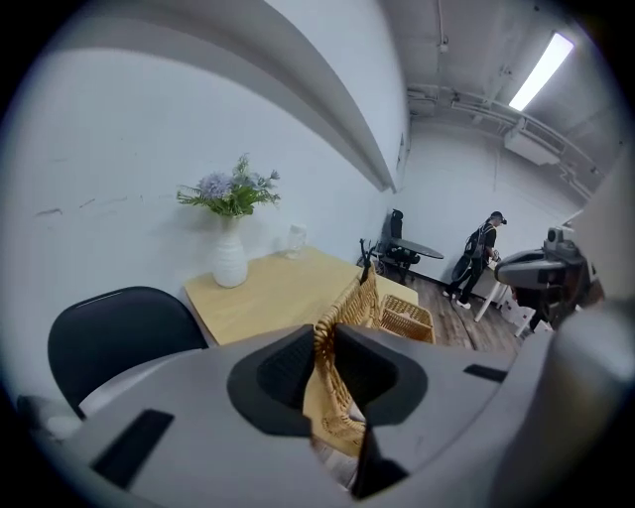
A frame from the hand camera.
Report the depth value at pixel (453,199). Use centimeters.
199 centimeters
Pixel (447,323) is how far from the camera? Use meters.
1.37 meters
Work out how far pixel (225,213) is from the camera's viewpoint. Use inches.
12 inches
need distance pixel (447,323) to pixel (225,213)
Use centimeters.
225 centimeters
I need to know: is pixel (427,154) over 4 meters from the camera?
no
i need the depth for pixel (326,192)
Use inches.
34 inches
